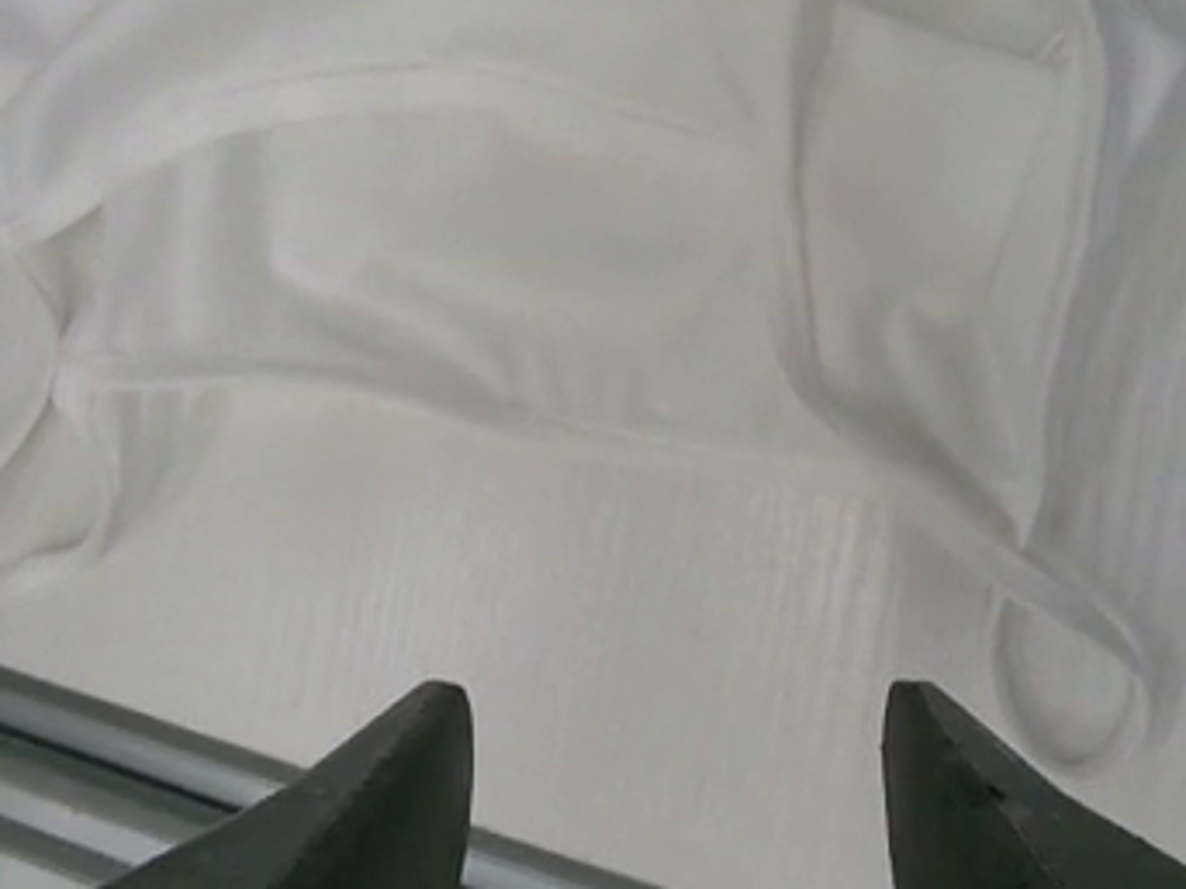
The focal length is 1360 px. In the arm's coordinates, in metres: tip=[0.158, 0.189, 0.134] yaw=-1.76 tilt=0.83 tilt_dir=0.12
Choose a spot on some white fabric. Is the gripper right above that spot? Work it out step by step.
White fabric: at (551, 57)
Spot straight below the gripper: (884, 564)
Gap right in the image ≈ -0.067 m
Gap up in the image ≈ 0.100 m
Image right, in the arm's axes = (cos(yaw), sin(yaw)) = (cos(-1.76), sin(-1.76)) = (-0.188, -0.982)
Image up, in the arm's axes = (-sin(yaw), cos(yaw)) = (0.982, -0.188)
Move = gap right × image right + gap up × image up = -0.067 × (-0.188, -0.982) + 0.100 × (0.982, -0.188) = (0.111, 0.047) m
New position = tip + move = (0.158, 0.189) + (0.111, 0.047) = (0.269, 0.236) m
Length of the move = √(0.111² + 0.047²) = 0.121 m
Lined up (within 0.02 m)? 0.121 ≥ 0.02, so no
